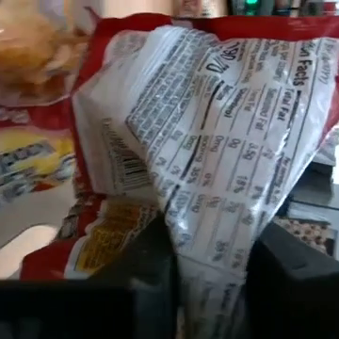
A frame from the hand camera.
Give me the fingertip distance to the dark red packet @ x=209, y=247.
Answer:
0.035 m.
